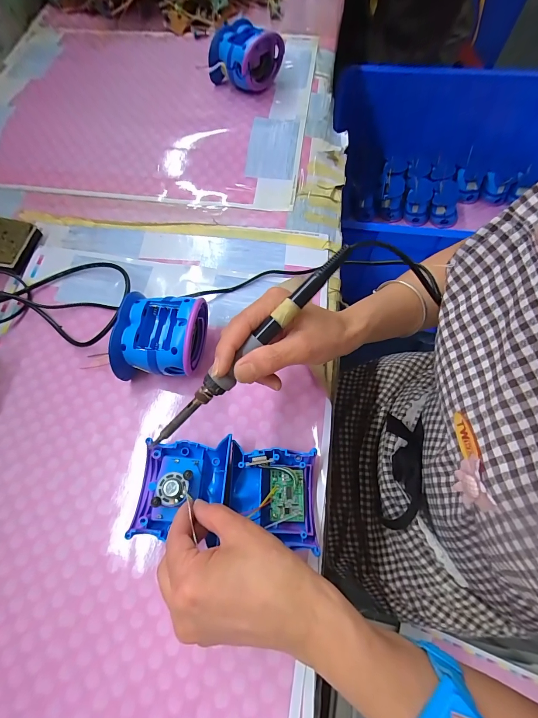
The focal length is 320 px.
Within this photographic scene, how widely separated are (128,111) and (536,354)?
2.042 feet

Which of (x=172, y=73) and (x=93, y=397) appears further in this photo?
(x=172, y=73)

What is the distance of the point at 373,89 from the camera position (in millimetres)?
727

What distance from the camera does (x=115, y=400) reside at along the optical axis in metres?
0.343

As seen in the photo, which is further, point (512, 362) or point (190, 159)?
point (190, 159)

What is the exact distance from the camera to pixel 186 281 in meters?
0.393

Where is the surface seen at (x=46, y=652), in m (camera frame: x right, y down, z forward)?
(-0.187, 0.246, 0.266)

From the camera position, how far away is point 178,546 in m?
0.212

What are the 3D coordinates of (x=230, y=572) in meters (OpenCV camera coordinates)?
(-0.024, 0.130, 0.193)

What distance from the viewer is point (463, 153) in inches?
32.45

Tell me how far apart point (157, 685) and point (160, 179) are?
565 mm

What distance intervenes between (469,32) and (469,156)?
1.015 feet

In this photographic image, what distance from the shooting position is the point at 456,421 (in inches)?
9.37

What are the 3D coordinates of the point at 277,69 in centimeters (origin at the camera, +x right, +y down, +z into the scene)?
(1.3, -44.9, 49.1)

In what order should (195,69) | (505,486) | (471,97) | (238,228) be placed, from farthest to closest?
(471,97), (195,69), (238,228), (505,486)

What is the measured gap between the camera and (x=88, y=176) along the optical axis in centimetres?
46.0

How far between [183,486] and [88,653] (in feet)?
0.512

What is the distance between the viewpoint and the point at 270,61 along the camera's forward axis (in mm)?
480

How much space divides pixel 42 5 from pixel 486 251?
94.1 centimetres

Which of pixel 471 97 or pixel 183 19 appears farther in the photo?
pixel 471 97

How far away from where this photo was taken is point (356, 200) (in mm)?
829

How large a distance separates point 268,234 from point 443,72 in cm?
69.1

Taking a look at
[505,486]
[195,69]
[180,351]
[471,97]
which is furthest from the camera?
[471,97]
